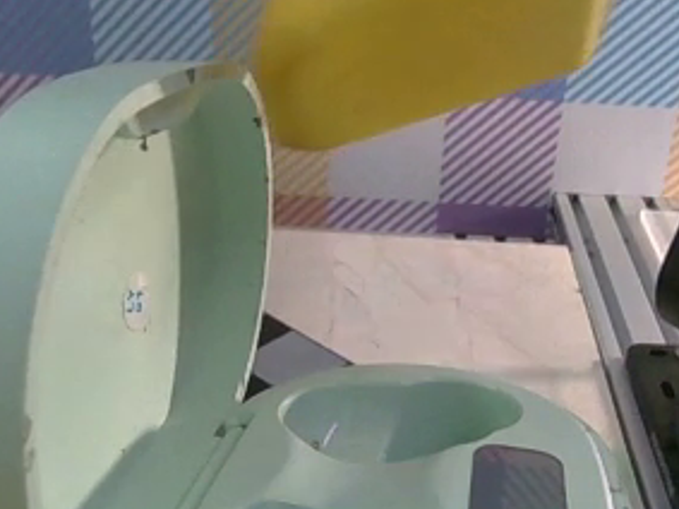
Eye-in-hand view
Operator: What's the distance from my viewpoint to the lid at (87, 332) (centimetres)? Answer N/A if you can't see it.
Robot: 8.0 centimeters.
